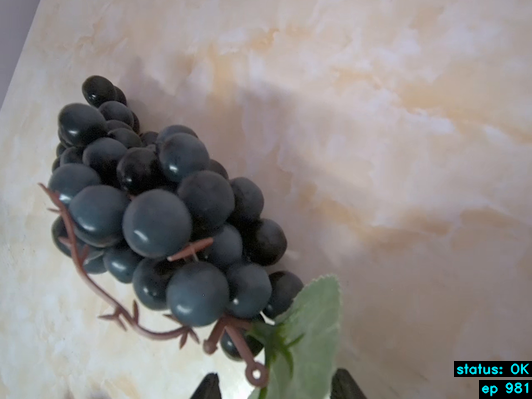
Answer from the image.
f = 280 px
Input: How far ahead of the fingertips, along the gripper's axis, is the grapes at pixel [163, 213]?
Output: Approx. 9 mm.
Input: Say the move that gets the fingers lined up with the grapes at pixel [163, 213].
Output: 29 mm to the left / 55 mm up.
